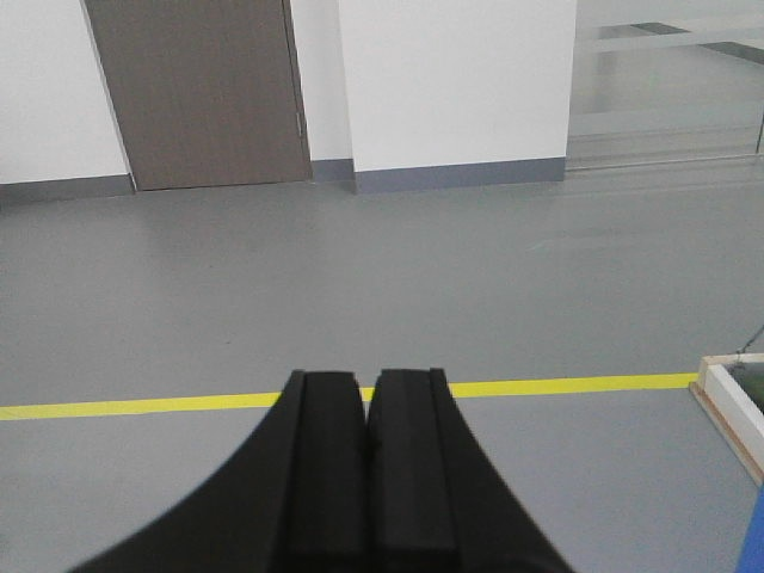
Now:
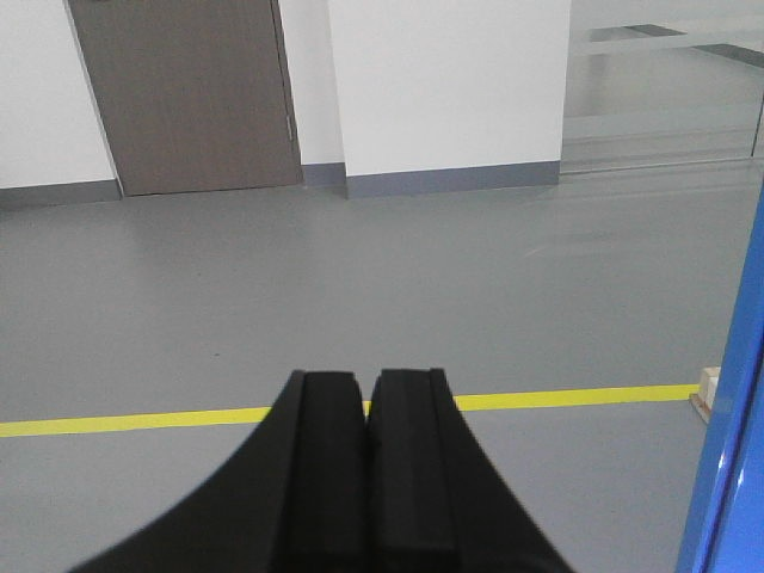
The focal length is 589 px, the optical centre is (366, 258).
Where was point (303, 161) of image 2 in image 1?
[313, 157]
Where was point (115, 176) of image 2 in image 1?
[128, 171]
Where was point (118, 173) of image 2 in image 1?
[131, 168]
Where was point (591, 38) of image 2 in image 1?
[598, 36]
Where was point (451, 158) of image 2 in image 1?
[459, 154]
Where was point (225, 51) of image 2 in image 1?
[236, 49]
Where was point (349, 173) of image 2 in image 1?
[357, 169]
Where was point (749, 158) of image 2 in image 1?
[754, 155]
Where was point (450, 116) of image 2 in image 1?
[458, 113]
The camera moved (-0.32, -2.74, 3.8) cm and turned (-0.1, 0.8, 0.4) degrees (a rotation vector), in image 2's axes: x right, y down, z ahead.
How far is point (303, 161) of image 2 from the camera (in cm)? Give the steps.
In image 1: (313, 157)
Lens distortion: small
Without the rotation = (313, 157) rotated by (0.1, -0.8, -0.4) degrees = (304, 156)
Shift in y = 156 - 161 = -5 px, too small to triangulate
Depth ~ 284.4 cm
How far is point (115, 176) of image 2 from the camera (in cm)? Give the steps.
In image 1: (128, 171)
Lens distortion: small
Without the rotation = (128, 171) rotated by (0.1, -0.8, -0.4) degrees = (118, 171)
Shift in y = 171 - 176 = -5 px, too small to triangulate
Depth ~ 290.8 cm
